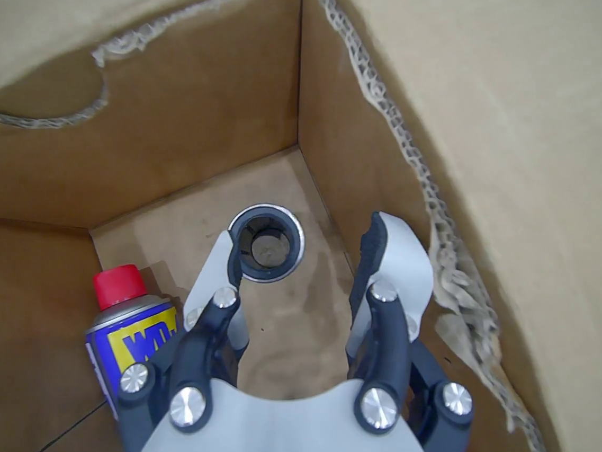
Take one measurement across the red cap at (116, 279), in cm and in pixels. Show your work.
True size ~ 2.6 cm
Opposite edges: (112, 268), (124, 301)
Size in the image = sqrt((124 - 112)**2 + (301 - 268)**2) = 35 px
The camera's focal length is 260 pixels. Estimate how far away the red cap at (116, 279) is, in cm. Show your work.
Depth = focal length * true size / size in the image = 260 * 2.6 / 35 = 19.3 cm
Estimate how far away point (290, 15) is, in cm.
10.8
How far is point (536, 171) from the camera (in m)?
0.07
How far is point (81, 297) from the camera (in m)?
0.20
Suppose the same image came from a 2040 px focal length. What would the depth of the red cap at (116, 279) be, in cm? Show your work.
Depth = focal length * true size / size in the image = 2040 * 2.6 / 35 = 151.5 cm
